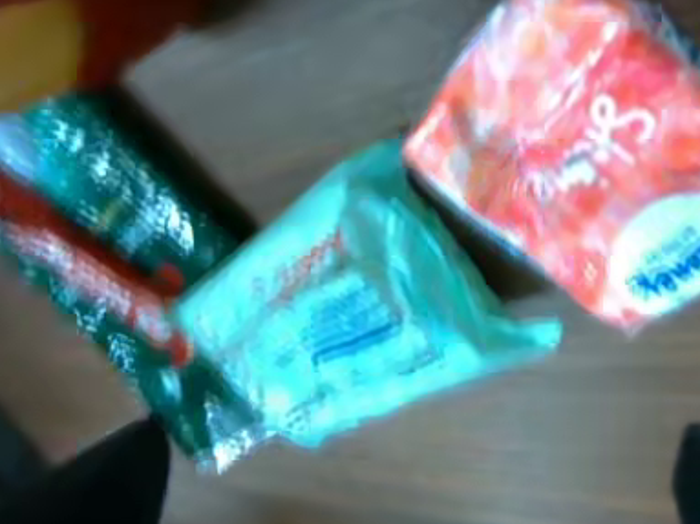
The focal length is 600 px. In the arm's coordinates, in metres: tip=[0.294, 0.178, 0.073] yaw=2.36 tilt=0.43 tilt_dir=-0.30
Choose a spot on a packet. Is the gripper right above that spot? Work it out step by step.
Packet: at (607, 154)
Where the gripper would land: (519, 242)
Error right in the picture: about 0.015 m
Error up in the picture: about 0.026 m
Picture right, in the arm's axes = (cos(yaw), sin(yaw)) = (cos(2.36), sin(2.36)) = (-0.710, 0.704)
Picture up, in the arm's axes = (-sin(yaw), cos(yaw)) = (-0.704, -0.710)
Move = error right * picture right + error up * picture up = 0.015 * (-0.710, 0.704) + 0.026 * (-0.704, -0.710) = (-0.029, -0.008) m
New position = tip + move = (0.294, 0.178) + (-0.029, -0.008) = (0.265, 0.170) m
Length of the move = sqrt((-0.029)^2 + (-0.008)^2) = 0.030 m
Lined up (within 0.02 m)? 0.030 >= 0.02, so no
